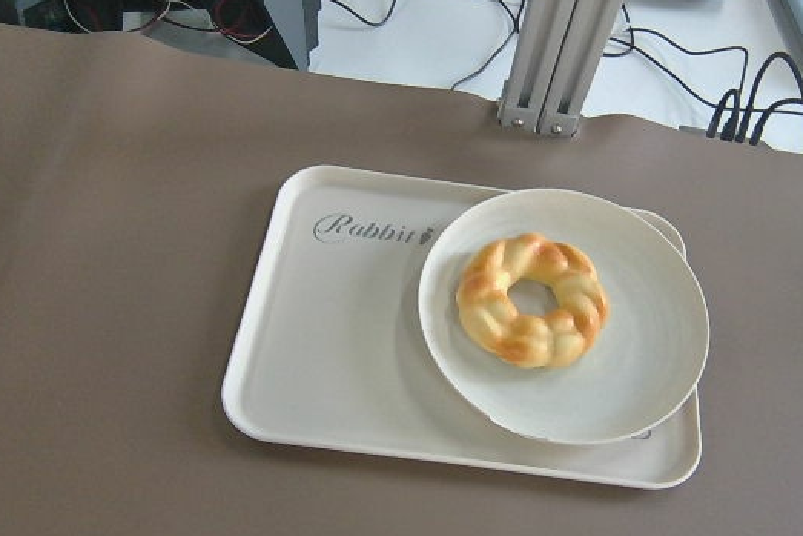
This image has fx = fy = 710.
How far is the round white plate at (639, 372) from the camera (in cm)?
47.7
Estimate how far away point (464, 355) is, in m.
0.457
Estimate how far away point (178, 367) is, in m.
0.438
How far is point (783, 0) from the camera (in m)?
0.851
